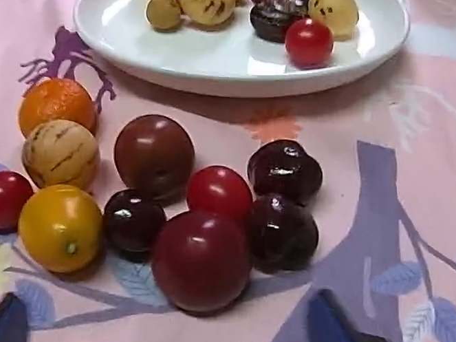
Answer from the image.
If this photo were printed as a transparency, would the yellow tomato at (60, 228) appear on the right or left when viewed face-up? Left
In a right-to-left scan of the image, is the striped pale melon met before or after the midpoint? After
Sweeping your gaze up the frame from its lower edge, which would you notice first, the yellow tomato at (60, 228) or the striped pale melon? The yellow tomato
